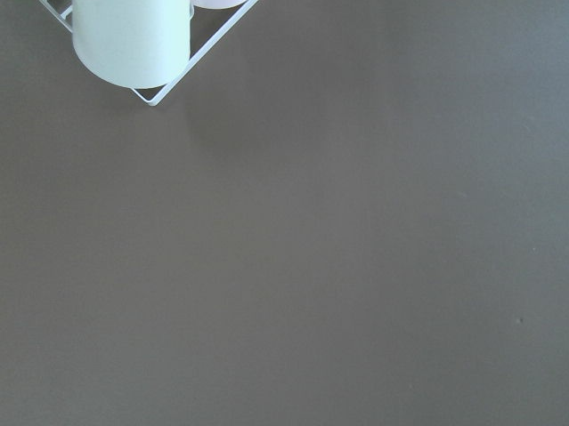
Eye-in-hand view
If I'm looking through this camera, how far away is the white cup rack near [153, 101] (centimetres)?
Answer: Roughly 33.9 cm
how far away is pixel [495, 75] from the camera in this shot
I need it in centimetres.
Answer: Roughly 38.7 cm
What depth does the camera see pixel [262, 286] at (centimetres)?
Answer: Roughly 35.9 cm
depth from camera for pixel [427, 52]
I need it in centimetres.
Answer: Roughly 37.8 cm
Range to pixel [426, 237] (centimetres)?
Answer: Roughly 37.9 cm
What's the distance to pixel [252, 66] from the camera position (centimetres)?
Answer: Roughly 35.7 cm
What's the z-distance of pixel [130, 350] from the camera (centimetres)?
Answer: Roughly 34.4 cm
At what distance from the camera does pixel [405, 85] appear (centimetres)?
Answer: Roughly 37.6 cm
